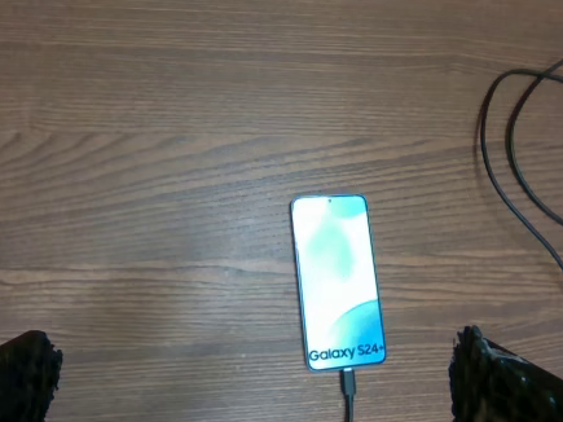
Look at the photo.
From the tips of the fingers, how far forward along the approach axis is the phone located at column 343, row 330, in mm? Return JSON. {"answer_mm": 222}
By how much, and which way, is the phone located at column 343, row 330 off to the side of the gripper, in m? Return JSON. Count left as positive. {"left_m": -0.076}
